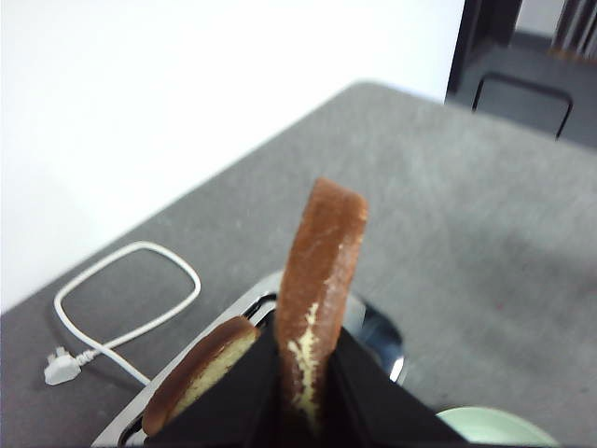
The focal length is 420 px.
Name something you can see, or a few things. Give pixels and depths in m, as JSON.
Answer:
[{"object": "bread", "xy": [317, 289], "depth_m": 0.090}]

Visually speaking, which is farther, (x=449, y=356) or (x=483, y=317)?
(x=483, y=317)

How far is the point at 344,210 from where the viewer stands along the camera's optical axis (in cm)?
9.8

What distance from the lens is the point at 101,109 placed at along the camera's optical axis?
58.0 centimetres

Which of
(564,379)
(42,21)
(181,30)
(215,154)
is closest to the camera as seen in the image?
(42,21)

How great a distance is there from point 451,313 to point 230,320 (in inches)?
14.77

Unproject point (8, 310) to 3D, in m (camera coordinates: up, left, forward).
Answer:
(-0.120, 0.413, 0.592)

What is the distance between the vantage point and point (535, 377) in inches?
20.35

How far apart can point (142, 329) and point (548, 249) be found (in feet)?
2.013

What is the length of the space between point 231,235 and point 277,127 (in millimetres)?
324

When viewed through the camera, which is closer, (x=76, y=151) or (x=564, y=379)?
(x=564, y=379)

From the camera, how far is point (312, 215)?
99 mm

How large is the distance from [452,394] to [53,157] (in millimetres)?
582

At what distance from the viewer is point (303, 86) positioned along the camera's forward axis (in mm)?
927

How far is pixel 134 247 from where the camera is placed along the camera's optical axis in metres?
0.673

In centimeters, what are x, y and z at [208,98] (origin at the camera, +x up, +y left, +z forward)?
(21.5, 16.5, 72.3)

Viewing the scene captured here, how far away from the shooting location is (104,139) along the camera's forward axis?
60.2 centimetres

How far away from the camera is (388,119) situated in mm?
958
